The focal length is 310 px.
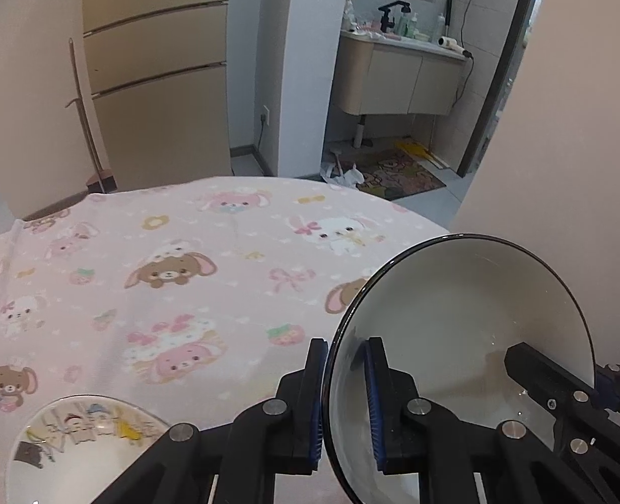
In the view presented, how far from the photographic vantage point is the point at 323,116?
1383 mm

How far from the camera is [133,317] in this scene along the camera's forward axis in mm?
257

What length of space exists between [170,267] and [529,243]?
492mm

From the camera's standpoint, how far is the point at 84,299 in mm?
265

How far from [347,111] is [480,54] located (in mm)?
957

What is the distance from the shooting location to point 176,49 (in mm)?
840

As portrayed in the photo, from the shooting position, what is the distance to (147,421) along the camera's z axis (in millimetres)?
158

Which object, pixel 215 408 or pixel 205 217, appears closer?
pixel 215 408

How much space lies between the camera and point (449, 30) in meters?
1.492

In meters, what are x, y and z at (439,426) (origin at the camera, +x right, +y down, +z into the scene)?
(0.032, 0.044, 0.064)

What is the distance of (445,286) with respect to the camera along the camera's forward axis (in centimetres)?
12.5

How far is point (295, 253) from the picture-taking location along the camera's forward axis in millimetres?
333

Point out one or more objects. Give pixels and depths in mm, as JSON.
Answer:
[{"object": "bowl", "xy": [466, 329], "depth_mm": 127}]

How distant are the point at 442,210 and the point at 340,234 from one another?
147.8 cm

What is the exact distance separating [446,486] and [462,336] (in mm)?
95

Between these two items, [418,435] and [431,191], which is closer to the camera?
[418,435]

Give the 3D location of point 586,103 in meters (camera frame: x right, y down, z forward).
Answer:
(0.335, -0.196, 0.234)

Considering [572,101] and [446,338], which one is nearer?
[446,338]
